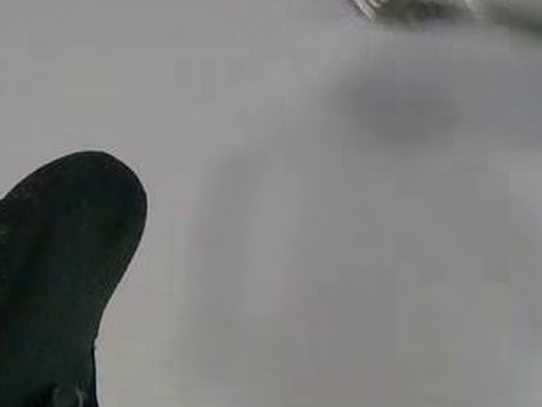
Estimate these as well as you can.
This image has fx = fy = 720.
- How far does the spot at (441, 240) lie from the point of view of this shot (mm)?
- Approx. 209 millimeters.
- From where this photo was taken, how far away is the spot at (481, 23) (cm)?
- Approx. 26.7 centimeters.
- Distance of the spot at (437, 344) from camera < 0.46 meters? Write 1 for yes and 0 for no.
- 1
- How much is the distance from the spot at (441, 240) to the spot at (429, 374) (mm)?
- Approx. 42 millimeters.
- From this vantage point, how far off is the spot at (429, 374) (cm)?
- Approx. 18.4 centimeters.
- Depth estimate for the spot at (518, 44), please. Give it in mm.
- Approx. 256 millimeters.
